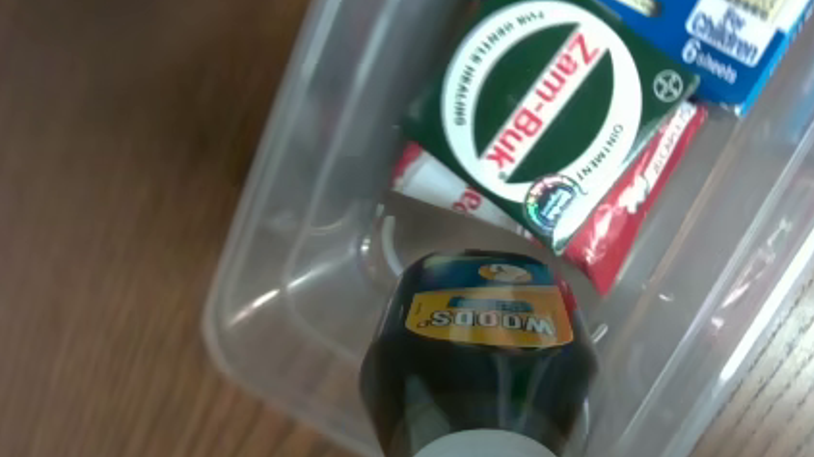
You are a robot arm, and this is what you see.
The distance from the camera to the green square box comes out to 7 inches.
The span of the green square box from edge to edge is 2 inches.
